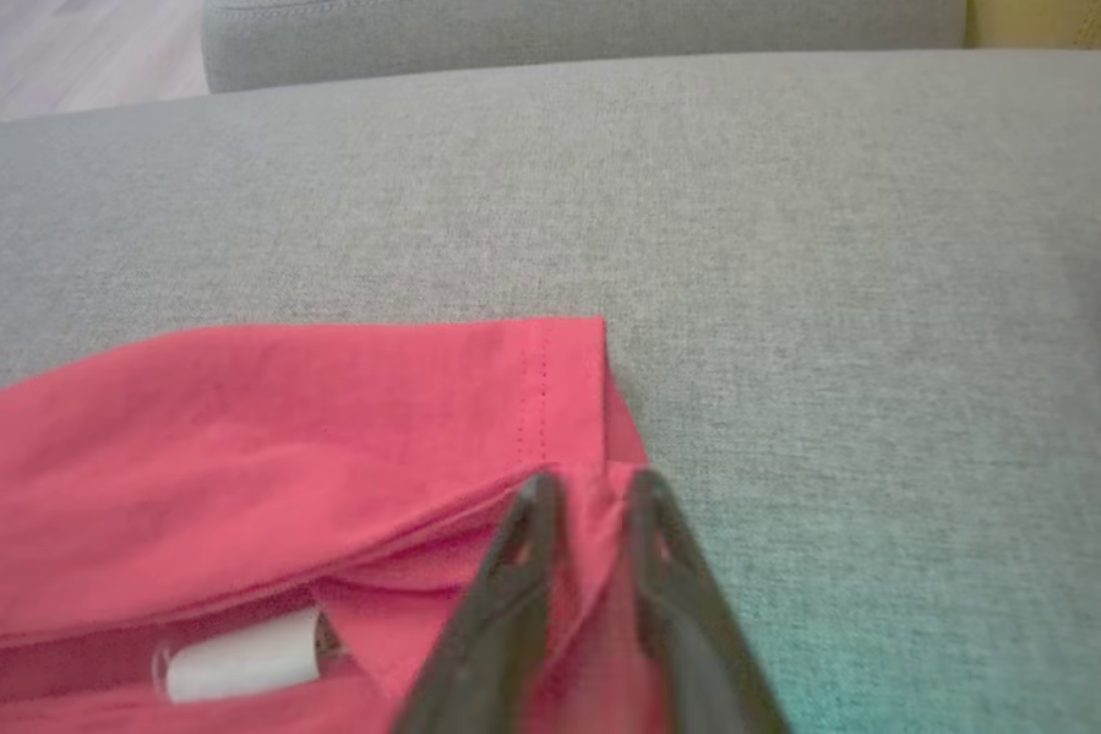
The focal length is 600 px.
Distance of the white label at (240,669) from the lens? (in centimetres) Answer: about 10.2 centimetres
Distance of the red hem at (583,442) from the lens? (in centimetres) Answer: about 11.6 centimetres
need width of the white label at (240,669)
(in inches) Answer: about 0.5 inches
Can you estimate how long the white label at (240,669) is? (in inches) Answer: about 1.2 inches
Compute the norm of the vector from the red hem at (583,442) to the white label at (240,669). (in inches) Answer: about 2.8 inches
